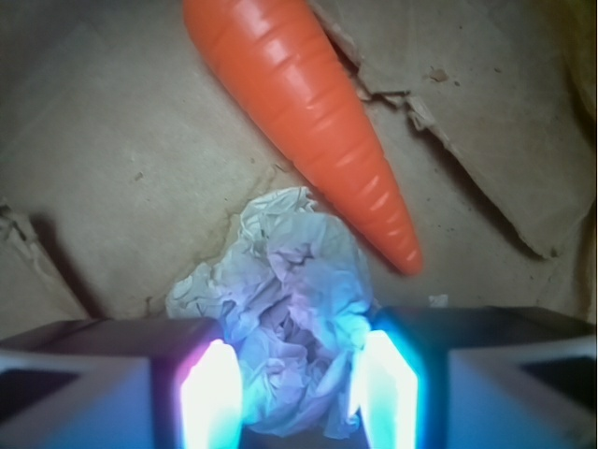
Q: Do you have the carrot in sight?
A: Yes.
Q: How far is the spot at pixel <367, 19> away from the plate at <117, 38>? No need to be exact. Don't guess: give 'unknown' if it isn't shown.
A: unknown
